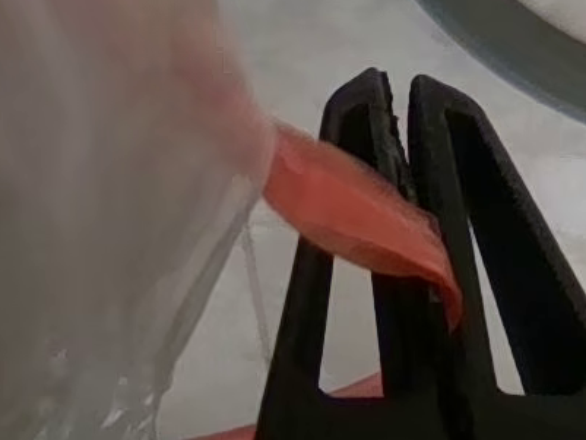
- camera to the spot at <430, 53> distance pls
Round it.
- 0.29 m
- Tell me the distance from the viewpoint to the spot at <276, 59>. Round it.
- 0.30 m
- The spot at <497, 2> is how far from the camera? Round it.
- 0.26 m
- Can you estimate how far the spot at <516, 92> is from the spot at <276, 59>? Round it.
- 0.08 m
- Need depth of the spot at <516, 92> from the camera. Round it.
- 0.29 m
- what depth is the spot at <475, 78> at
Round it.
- 0.29 m
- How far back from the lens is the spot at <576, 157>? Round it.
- 0.30 m
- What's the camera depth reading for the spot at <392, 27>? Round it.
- 0.28 m
